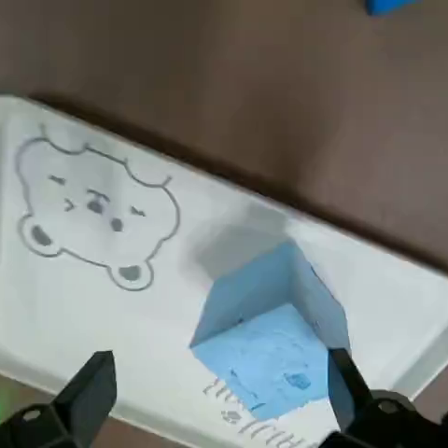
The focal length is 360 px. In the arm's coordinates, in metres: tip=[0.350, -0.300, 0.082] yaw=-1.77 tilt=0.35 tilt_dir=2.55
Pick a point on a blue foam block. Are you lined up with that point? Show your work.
Blue foam block: at (272, 359)
Spot straight below the gripper: (229, 334)
Gap right in the image ≈ 0.020 m
Gap up in the image ≈ -0.011 m
Image right, in the arm's axes = (cos(yaw), sin(yaw)) = (cos(-1.77), sin(-1.77)) = (-0.198, -0.980)
Image up, in the arm's axes = (-sin(yaw), cos(yaw)) = (0.980, -0.198)
Move = gap right * image right + gap up * image up = 0.020 * (-0.198, -0.980) + (-0.011) * (0.980, -0.198) = (-0.015, -0.017) m
New position = tip + move = (0.350, -0.300) + (-0.015, -0.017) = (0.335, -0.317) m
Distance to move = sqrt((-0.015)^2 + (-0.017)^2) = 0.023 m
Lined up (within 0.02 m)? 0.023 >= 0.02, so no
